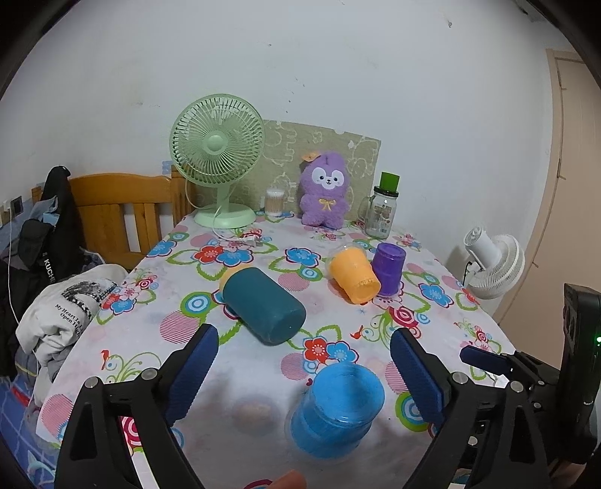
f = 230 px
<question>Which one is farther, camera-wise: the spot at pixel (221, 415) or the spot at pixel (155, 91)?</question>
<answer>The spot at pixel (155, 91)</answer>
<question>Which one is farther, camera-wise: the spot at pixel (357, 401) or the spot at pixel (245, 312)?</question>
<answer>The spot at pixel (245, 312)</answer>
<question>Which one is farther, camera-wise: the spot at pixel (111, 322) or the spot at pixel (371, 298)?</question>
<answer>The spot at pixel (371, 298)</answer>
<question>How far away does the spot at pixel (186, 236) sit from the point where this was shot?</question>
<answer>485 millimeters</answer>
<question>What's the as-the-crow-flies distance from the spot at pixel (111, 322) to the spot at pixel (357, 401)?</question>
<answer>316 millimeters</answer>
<question>How far is the spot at pixel (221, 415) located from the spot at pixel (186, 236)?</question>
<answer>417 millimeters</answer>
